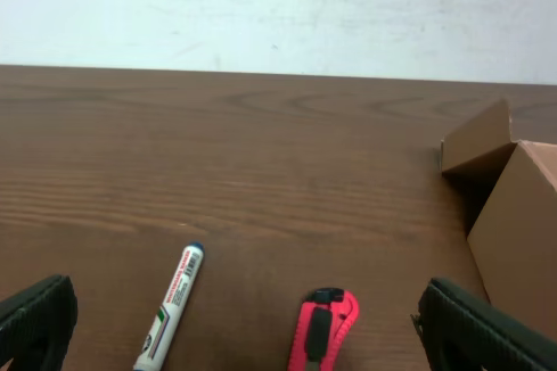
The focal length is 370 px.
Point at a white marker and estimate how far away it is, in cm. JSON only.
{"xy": [177, 293], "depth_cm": 24.9}
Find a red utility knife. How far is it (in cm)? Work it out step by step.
Location: (328, 312)
Edges: (298, 325), (344, 337)
Size in the image = √((344 − 298)² + (337 − 325)²) = 48 px
Actual size ≈ 3.0 cm
Depth = focal length × actual size ÷ size in the image = 370 × 3.0 ÷ 48 = 23.1 cm
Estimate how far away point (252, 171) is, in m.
0.387
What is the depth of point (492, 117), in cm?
30.1
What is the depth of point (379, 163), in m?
0.404
